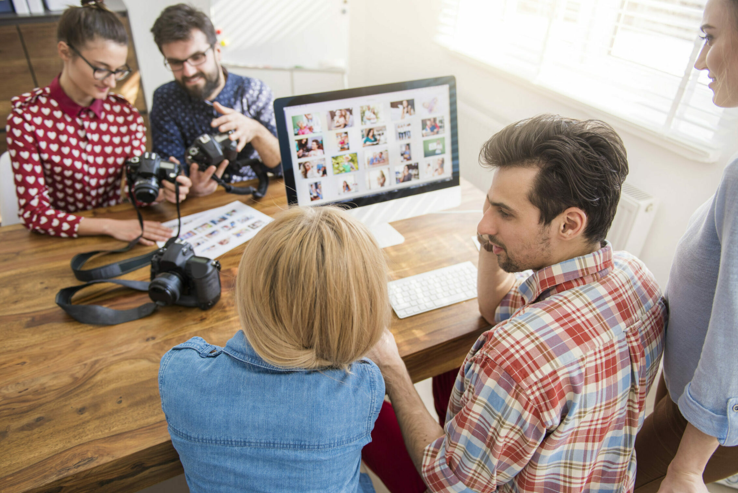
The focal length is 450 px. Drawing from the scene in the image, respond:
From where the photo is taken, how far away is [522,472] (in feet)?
2.85

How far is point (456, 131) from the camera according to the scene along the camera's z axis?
145 centimetres

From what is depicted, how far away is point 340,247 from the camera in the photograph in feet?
2.45

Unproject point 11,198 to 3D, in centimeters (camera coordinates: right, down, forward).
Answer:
(-126, -17, 155)

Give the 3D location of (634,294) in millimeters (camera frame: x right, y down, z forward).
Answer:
(526, 94, 910)

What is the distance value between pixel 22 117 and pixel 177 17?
679mm

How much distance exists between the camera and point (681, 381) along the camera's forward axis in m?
0.97

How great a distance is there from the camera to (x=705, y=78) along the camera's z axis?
1.55 metres

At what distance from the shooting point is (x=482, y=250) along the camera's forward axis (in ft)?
3.84

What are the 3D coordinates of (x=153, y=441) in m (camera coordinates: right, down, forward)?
(-0.42, 0.38, 0.86)

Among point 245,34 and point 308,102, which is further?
point 245,34

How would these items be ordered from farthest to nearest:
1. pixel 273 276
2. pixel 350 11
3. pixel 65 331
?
pixel 350 11
pixel 65 331
pixel 273 276

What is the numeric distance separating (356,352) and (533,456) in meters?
0.39

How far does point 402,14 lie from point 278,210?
1.97 metres

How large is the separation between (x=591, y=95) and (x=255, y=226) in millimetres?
1501

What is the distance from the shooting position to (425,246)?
1.45 meters

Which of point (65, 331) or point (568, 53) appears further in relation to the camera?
point (568, 53)

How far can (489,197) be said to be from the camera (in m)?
1.00

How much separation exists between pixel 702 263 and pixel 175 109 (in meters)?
1.98

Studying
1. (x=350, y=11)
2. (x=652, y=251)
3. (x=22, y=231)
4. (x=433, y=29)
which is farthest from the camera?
(x=350, y=11)

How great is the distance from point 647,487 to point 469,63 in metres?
2.05

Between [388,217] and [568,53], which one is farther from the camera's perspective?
[568,53]

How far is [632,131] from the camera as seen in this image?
1.74 m
